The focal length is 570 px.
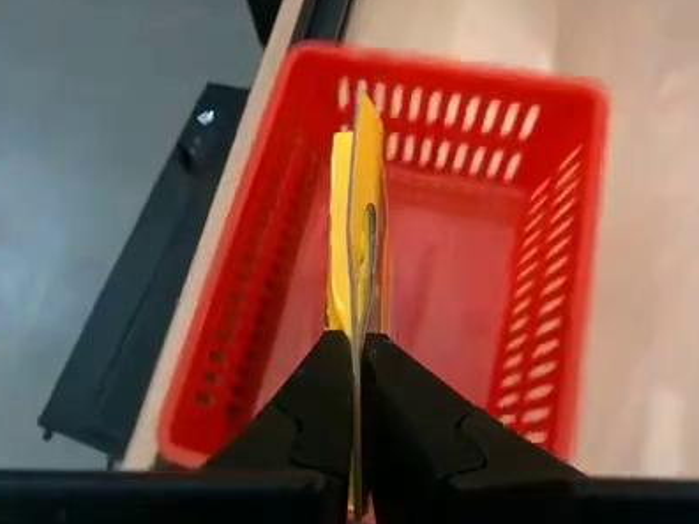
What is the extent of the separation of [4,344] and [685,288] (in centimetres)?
126.5

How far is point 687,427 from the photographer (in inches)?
8.44

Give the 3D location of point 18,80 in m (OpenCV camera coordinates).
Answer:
(-0.869, -0.478, 1.413)

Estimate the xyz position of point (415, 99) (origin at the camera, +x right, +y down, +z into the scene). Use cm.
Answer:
(2.5, -6.2, 22.1)

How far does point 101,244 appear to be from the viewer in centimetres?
122.9

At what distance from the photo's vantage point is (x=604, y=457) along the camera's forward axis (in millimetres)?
212

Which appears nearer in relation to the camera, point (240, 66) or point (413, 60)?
point (413, 60)

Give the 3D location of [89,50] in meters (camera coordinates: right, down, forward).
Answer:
(-0.688, -0.560, 1.441)

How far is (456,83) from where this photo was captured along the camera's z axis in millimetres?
207

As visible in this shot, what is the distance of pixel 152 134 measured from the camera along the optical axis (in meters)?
1.332

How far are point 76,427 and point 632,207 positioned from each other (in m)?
0.558

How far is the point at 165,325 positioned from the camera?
0.613 metres

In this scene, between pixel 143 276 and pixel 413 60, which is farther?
pixel 143 276

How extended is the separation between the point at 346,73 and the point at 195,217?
48.3cm

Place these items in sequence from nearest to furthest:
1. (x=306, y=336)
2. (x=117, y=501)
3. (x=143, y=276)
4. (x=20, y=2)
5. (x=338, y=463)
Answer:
(x=117, y=501) → (x=338, y=463) → (x=306, y=336) → (x=143, y=276) → (x=20, y=2)

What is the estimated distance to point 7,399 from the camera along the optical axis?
1.099 metres

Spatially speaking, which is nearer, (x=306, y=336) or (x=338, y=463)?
(x=338, y=463)

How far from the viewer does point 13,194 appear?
1.283 metres

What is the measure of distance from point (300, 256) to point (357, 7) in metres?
0.144

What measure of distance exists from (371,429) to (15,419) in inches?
48.77

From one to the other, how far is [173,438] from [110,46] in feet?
5.027

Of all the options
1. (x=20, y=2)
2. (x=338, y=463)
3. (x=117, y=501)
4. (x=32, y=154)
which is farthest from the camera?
(x=20, y=2)

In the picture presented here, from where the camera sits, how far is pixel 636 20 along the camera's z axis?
28.3cm
